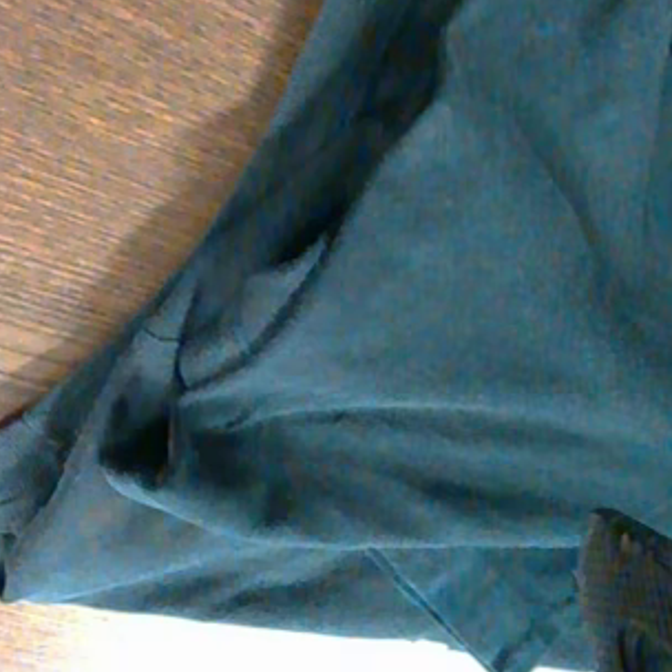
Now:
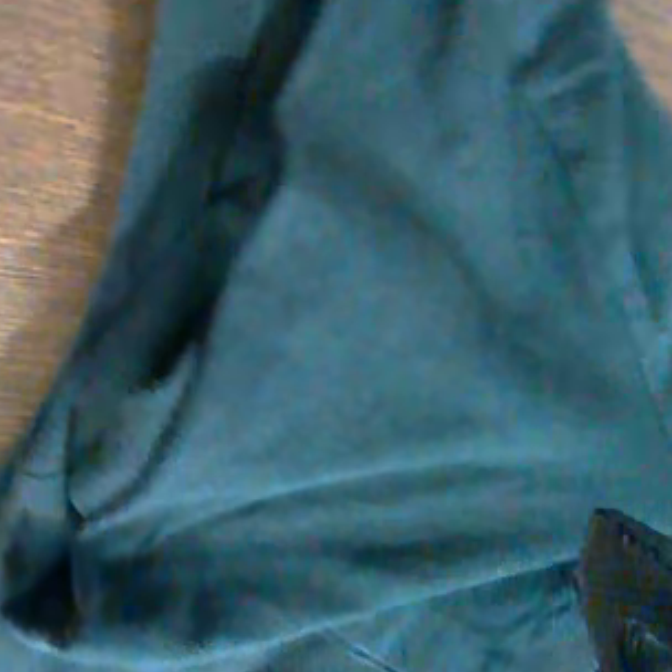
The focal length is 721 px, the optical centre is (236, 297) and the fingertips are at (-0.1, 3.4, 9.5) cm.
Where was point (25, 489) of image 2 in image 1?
[144, 347]
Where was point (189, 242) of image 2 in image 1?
[330, 150]
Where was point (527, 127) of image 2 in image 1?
out of view
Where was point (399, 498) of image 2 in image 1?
[476, 440]
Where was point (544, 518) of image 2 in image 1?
[614, 498]
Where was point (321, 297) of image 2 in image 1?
[449, 219]
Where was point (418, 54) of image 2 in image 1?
[587, 5]
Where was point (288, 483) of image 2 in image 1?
[377, 397]
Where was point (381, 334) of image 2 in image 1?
[496, 270]
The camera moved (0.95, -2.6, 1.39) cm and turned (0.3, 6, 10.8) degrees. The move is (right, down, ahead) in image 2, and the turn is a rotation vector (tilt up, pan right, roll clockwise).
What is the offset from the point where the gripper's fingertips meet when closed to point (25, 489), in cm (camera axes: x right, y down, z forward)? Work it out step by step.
Same point in image 1: (144, 347)
Lens distortion: small
Corrected for the turn = (144, 347) rotated by (-0.3, -6, -10.8) degrees = (78, 376)
Parallax in y = 376 - 489 = -113 px
Pixels from centre = 376 - 297 = 79 px
Depth = (focal length × move down - pixels from centre × move ahead) / parallax = (721 × (-2.6) - 79 × 1.39) / (-113) = (-1874.6 - 109.81) / (-113) = -1984.41 / (-113) = 17.6 cm
Right of the camera = (x - centre x) × depth / focal length = (25 - 236) × 17.6 / 721 = -5.2 cm
Down from the camera = (y - centre y) × depth / focal length = (489 - 297) × 17.6 / 721 = 4.7 cm
From the fingertips = (right, down, depth) - fingertips = (-5.2, 4.7, 17.6) - (-0.1, 3.4, 9.5) = (-5.1, 1.3, 8.1) cm
Would the fingertips close on that exact spot? no
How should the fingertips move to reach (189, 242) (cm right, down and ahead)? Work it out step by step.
Same point in image 1: (330, 150)
Lens distortion: small
Corrected for the turn = (330, 150) rotated by (-0.3, -6, -10.8) degrees = (226, 147)
Parallax in y = 147 - 242 = -95 px
Pixels from centre = 147 - 297 = -150 px
Depth = (focal length × move down - pixels from centre × move ahead) / parallax = (721 × (-2.6) - (-150) × 1.39) / (-95) = (-1874.6 - (-208.5)) / (-95) = -1666.1 / (-95) = 17.5 cm
Right of the camera = (x - centre x) × depth / focal length = (189 - 236) × 17.5 / 721 = -1.1 cm
Down from the camera = (y - centre y) × depth / focal length = (242 - 297) × 17.5 / 721 = -1.3 cm
From the fingertips = (right, down, depth) - fingertips = (-1.1, -1.3, 17.5) - (-0.1, 3.4, 9.5) = (-1.0, -4.7, 8.0) cm
Would the fingertips close on that exact spot? no
